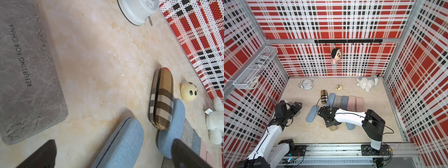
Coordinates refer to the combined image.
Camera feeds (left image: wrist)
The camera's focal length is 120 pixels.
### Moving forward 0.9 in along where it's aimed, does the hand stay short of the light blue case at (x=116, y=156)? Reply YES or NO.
YES

